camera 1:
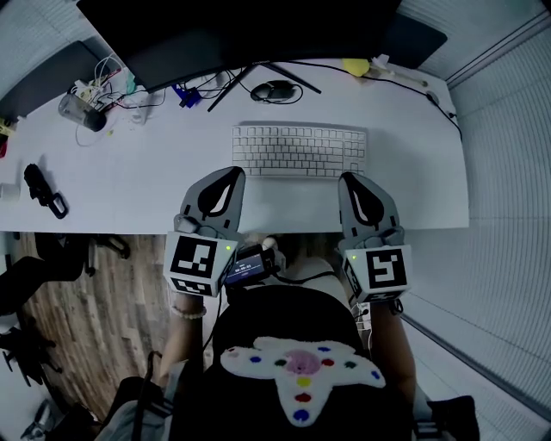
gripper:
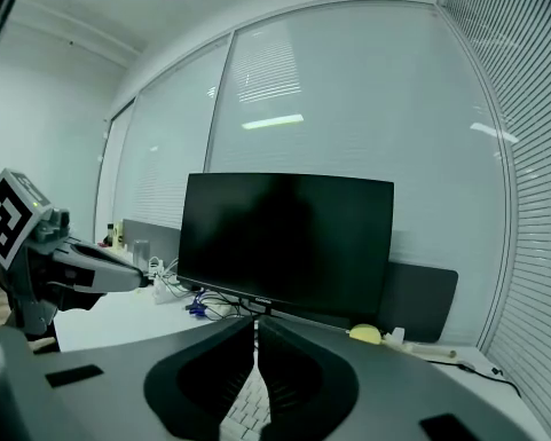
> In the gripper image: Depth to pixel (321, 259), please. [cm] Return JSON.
{"result_cm": 43.5}
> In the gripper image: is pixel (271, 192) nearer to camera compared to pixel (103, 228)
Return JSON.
{"result": true}
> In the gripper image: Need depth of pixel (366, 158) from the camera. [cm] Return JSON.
{"result_cm": 55.6}
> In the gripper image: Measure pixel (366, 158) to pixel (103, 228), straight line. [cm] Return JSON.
{"result_cm": 248.8}
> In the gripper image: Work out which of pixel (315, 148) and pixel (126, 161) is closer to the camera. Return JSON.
{"result": "pixel (315, 148)"}
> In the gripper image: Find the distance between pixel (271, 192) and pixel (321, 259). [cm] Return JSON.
{"result_cm": 22.5}
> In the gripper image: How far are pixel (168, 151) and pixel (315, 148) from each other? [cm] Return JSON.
{"result_cm": 91.4}
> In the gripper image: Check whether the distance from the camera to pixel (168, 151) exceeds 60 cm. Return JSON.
{"result": true}
